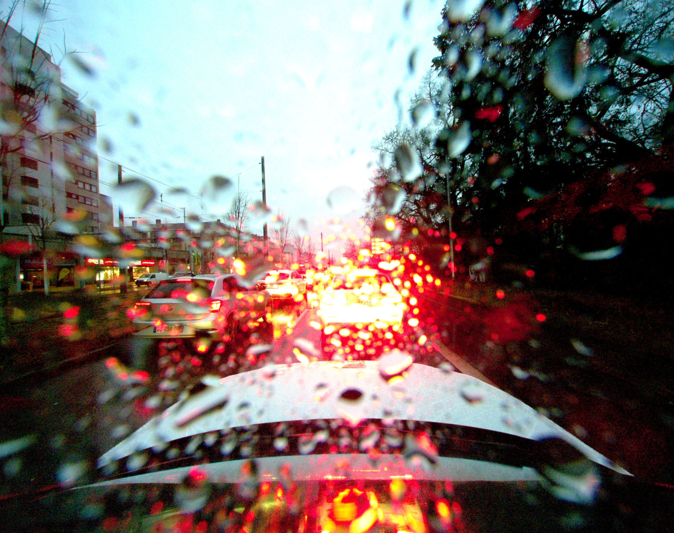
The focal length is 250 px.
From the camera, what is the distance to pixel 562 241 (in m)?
6.82

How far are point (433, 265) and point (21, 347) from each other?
17786mm

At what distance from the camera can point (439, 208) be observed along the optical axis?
14182 mm

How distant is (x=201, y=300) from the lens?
4506 millimetres

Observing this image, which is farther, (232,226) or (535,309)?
(232,226)

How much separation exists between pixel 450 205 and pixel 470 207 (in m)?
3.37

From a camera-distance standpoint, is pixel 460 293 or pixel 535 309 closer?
pixel 535 309

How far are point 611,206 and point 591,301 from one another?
3016mm

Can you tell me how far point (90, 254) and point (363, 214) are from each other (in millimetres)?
39847

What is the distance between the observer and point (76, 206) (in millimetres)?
46955

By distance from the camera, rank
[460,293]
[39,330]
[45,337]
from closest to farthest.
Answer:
[45,337] < [39,330] < [460,293]

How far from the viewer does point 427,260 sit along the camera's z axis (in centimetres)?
1852

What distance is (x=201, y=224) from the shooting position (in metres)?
31.1

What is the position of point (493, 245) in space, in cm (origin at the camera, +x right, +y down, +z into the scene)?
(550, -71, 911)

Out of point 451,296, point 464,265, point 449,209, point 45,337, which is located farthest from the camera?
point 464,265

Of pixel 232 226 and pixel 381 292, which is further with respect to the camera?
pixel 232 226

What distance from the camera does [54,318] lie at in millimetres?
8196

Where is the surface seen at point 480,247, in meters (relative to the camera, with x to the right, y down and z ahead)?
(7.37, -0.91, 13.42)

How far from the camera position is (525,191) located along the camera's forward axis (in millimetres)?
7020

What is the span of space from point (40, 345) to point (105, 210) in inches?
3050

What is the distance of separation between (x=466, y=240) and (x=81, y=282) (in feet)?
140

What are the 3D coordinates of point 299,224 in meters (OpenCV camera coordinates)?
(-5.71, -5.45, 34.51)

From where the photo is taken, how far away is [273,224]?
23.7m
